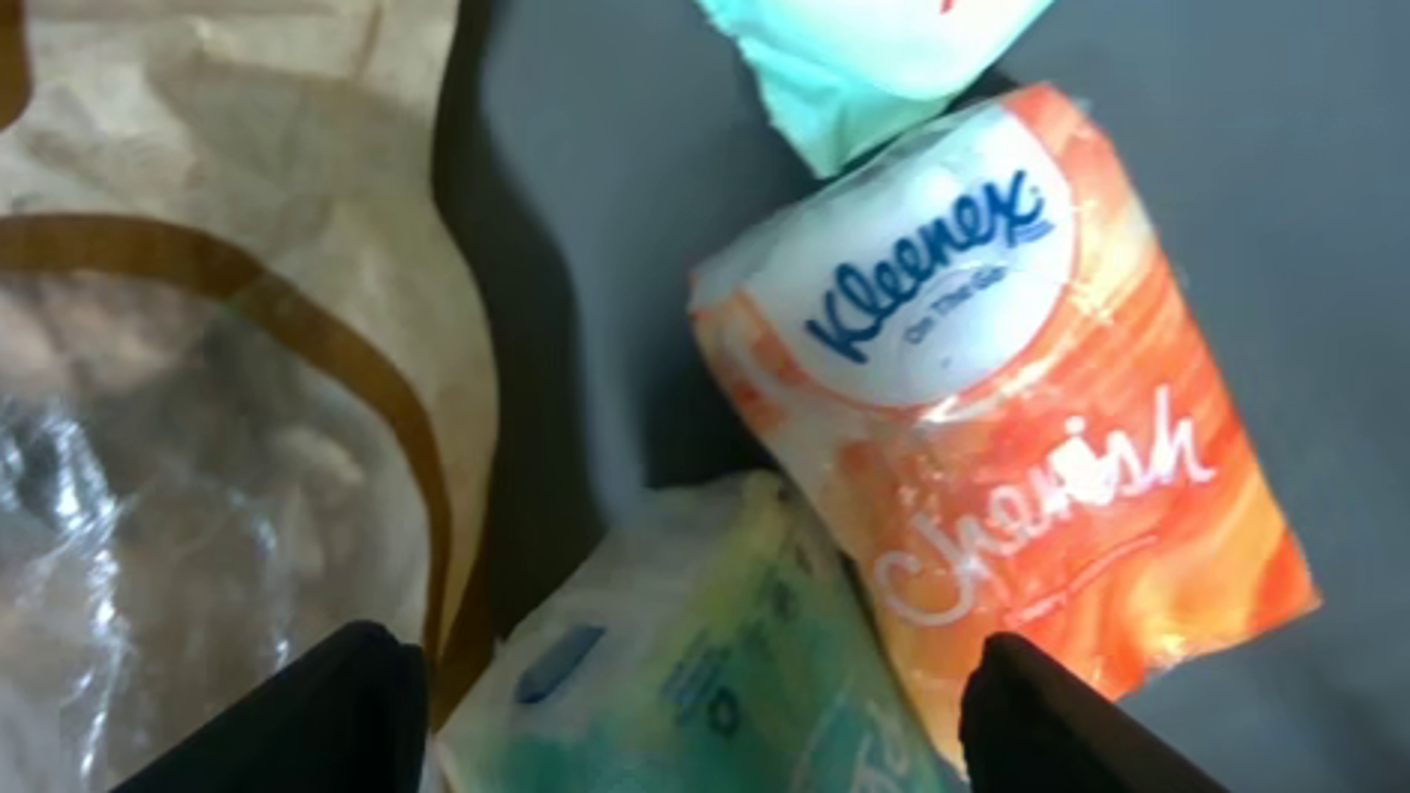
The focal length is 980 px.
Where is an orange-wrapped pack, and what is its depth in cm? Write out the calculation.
Location: (959, 351)
Opposite edges: (819, 507), (1197, 332)
Size in the image = √((1197 - 819)² + (507 - 332)²) = 417 px
Real size ≈ 4.9 cm
Distance = focal length × real size / size in the image = 980 × 4.9 / 417 = 11.5 cm
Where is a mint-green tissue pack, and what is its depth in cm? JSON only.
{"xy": [687, 734], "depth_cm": 9.7}
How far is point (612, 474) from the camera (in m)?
0.142
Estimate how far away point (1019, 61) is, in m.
0.134
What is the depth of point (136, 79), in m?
0.094
